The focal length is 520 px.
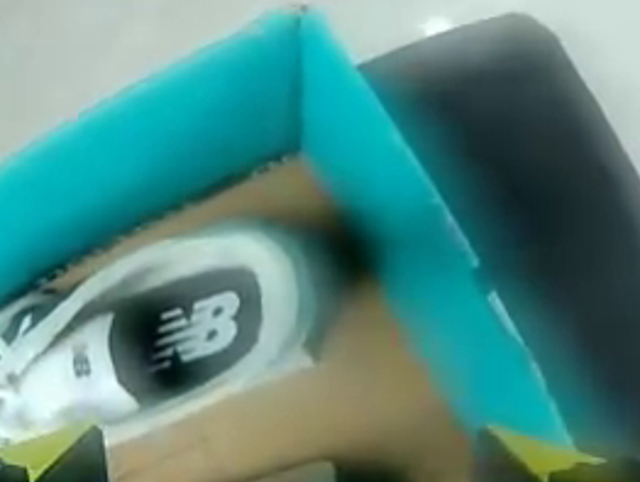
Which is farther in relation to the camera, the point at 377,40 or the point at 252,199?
the point at 377,40

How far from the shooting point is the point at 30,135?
113.4cm

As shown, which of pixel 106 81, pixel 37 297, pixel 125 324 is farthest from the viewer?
pixel 106 81

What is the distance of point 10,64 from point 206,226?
123.2cm

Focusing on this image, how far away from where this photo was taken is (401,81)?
0.351m

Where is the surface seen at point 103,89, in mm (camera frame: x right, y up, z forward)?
(-532, 377, 1163)

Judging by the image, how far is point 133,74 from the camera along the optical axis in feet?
3.847

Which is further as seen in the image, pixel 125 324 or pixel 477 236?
pixel 477 236

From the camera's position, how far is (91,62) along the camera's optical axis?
117.4cm

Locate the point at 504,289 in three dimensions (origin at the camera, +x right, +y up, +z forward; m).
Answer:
(0.124, -0.032, 0.331)

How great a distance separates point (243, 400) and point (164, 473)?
73 mm

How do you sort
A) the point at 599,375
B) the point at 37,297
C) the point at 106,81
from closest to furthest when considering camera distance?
the point at 37,297, the point at 599,375, the point at 106,81

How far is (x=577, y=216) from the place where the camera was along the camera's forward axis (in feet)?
1.123

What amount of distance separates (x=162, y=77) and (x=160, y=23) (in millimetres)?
1187

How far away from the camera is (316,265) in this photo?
0.319m

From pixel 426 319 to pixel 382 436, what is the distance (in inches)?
3.70

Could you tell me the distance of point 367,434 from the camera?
0.999 feet

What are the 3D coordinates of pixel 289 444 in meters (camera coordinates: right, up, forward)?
(-0.018, -0.125, 0.302)

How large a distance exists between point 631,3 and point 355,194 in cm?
159.5

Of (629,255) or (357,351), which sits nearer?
(357,351)

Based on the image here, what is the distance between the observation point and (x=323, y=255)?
32.0cm

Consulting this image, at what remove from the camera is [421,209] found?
18.9cm

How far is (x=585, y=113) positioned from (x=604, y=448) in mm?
253
